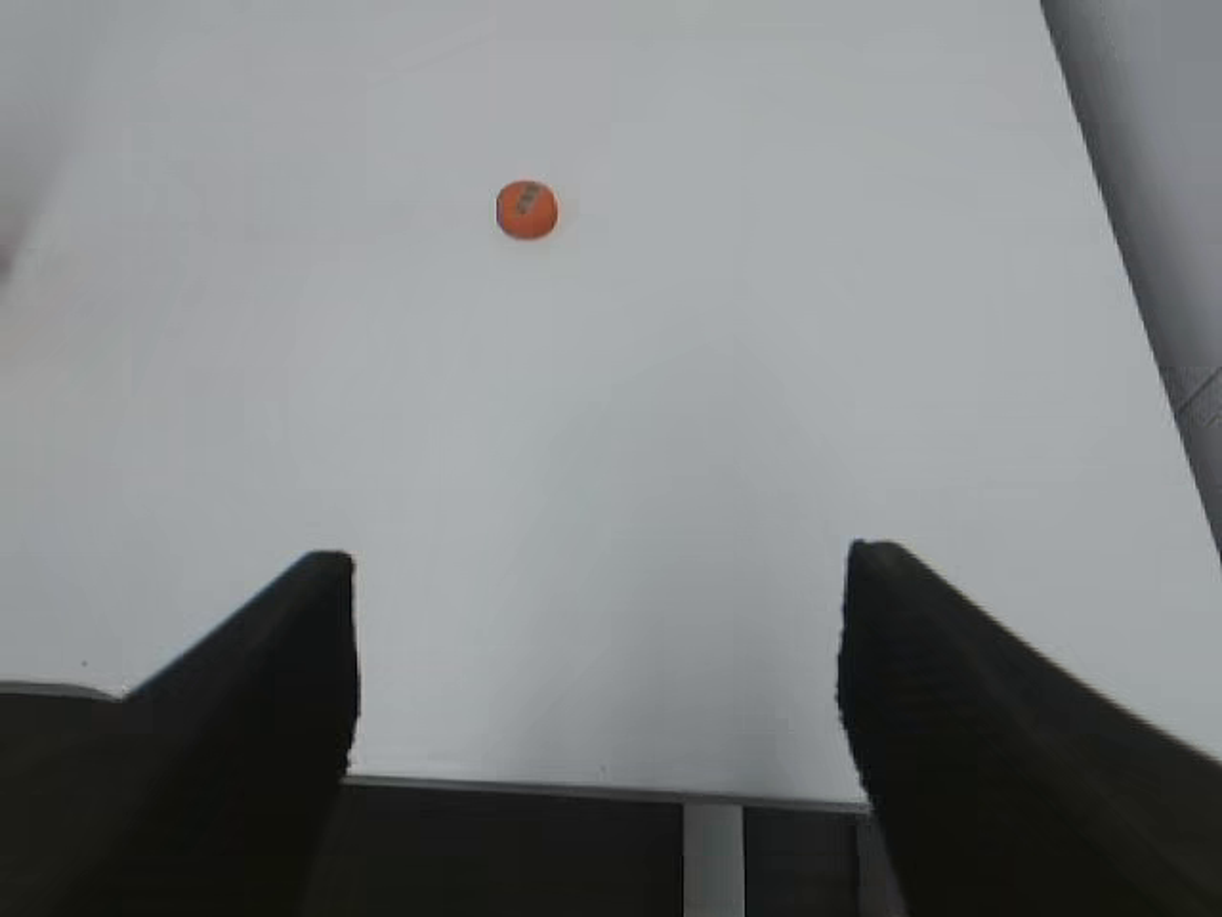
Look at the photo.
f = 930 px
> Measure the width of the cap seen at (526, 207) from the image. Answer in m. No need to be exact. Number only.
0.03
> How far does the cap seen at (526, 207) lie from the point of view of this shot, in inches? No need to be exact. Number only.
18
